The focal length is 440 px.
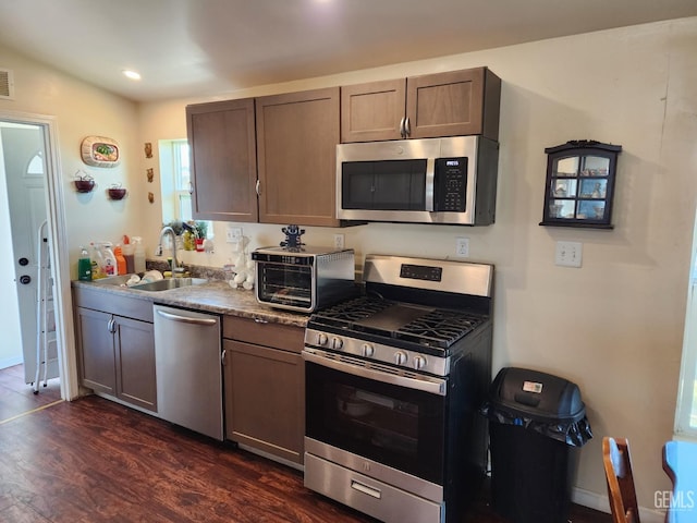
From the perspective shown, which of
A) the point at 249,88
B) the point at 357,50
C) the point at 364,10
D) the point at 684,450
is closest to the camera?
the point at 684,450

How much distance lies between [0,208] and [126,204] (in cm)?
125

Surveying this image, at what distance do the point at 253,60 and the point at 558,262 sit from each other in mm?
2032

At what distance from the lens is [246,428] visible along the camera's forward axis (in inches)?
99.8

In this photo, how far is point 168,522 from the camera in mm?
2055

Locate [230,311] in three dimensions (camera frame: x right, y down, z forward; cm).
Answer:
(-66, 28, 247)

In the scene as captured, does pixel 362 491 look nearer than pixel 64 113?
Yes

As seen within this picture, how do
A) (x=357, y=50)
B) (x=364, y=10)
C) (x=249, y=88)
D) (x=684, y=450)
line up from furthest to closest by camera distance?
1. (x=249, y=88)
2. (x=357, y=50)
3. (x=364, y=10)
4. (x=684, y=450)

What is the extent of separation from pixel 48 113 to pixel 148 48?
1005mm

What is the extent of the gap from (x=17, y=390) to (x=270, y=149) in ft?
9.36

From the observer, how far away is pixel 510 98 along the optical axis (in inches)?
85.4

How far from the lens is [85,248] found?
3336mm

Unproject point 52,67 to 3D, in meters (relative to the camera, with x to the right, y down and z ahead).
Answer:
(-2.03, -1.34, 3.02)

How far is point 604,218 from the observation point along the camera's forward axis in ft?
6.43

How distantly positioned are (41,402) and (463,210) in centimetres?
332

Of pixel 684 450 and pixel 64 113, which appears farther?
pixel 64 113

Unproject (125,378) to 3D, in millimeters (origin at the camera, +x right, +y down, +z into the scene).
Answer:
(-1545, 812, 3053)

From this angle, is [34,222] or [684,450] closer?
[684,450]

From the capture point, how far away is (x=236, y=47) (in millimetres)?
2459

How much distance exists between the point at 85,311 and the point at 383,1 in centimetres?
287

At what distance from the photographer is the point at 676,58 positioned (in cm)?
182

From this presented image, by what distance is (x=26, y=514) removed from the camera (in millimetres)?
2105

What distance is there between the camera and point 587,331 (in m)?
2.10
